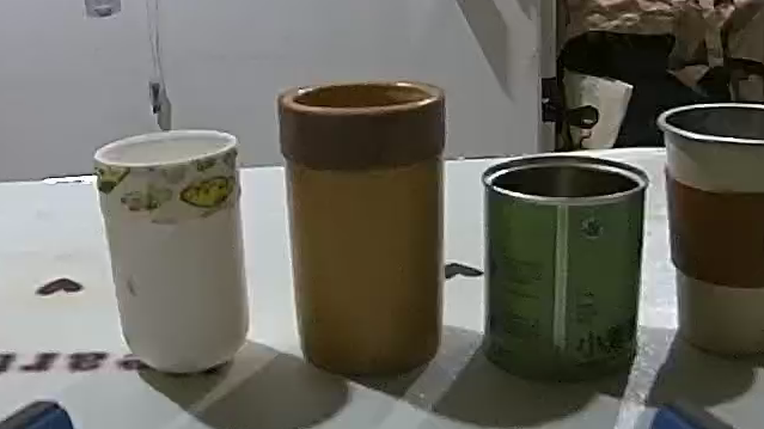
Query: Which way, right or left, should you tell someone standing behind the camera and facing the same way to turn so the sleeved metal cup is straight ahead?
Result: Right
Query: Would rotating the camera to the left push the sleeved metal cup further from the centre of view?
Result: Yes
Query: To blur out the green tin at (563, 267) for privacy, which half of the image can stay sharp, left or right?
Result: Left
